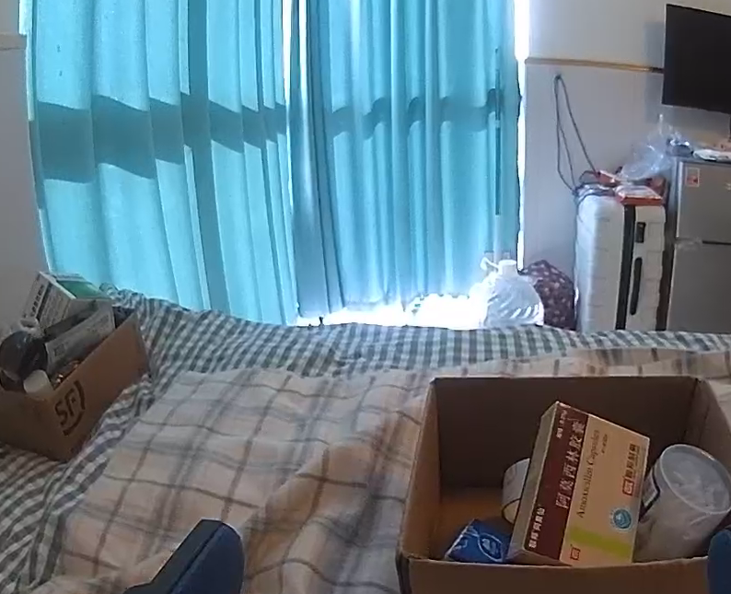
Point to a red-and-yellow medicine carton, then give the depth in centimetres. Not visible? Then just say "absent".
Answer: (584,486), 31.1 cm
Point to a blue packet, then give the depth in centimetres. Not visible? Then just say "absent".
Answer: (478,543), 31.5 cm
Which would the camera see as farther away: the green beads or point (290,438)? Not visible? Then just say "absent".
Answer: absent
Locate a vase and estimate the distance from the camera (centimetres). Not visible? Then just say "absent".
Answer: absent
